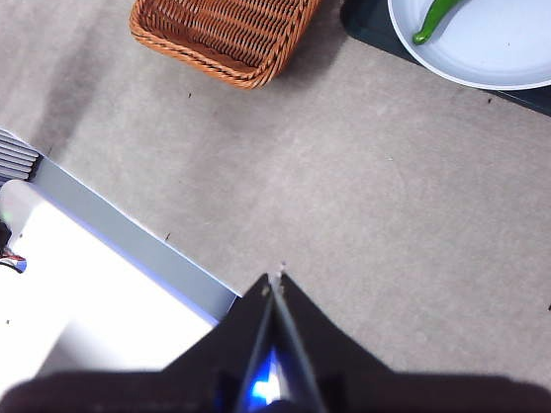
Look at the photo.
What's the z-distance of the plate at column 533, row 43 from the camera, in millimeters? 351
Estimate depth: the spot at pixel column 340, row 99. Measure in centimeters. 41.9
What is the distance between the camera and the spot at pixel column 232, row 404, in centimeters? 7.0
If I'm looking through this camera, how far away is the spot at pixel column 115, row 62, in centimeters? 55.1
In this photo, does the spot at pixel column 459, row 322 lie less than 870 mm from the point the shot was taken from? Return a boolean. true
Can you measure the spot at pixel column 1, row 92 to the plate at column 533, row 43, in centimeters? 65.9
